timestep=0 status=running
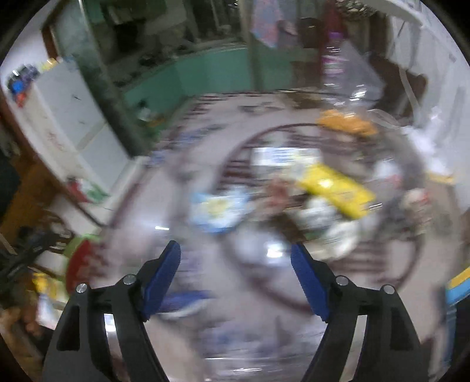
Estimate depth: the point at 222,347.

approximately 7.0 in

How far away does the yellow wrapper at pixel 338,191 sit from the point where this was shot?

approximately 8.5 in

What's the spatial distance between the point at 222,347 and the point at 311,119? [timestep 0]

approximately 20.9 in

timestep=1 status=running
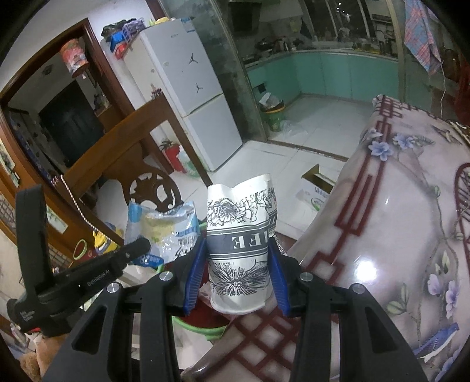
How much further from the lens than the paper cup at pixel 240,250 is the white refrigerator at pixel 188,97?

approximately 44.5 in

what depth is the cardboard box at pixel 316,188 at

approximately 37.9 in

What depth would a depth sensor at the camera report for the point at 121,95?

approximately 49.0 in

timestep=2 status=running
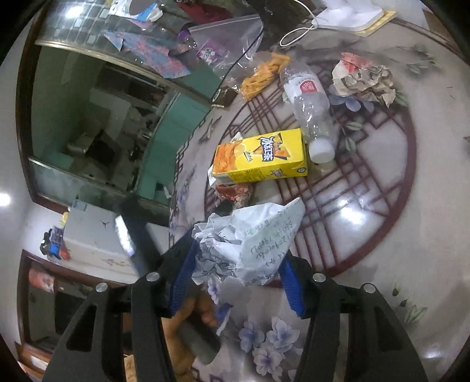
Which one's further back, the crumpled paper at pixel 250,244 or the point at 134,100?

the point at 134,100

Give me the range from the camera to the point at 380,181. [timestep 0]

approximately 9.0 in

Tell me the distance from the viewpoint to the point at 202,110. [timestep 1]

approximately 53.8 in

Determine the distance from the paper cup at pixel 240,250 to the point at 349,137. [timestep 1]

approximately 71.3 in

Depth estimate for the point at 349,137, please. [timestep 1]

approximately 55.6 in

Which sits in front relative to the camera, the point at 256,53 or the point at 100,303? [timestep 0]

the point at 100,303

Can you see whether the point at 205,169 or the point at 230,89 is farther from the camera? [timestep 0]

the point at 230,89

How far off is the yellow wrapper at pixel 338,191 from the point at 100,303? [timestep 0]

approximately 10.4 in

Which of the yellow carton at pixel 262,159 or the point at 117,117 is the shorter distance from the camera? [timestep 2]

the yellow carton at pixel 262,159

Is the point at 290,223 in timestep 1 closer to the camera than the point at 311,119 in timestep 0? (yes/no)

no

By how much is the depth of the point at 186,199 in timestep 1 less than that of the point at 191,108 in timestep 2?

31.0 in

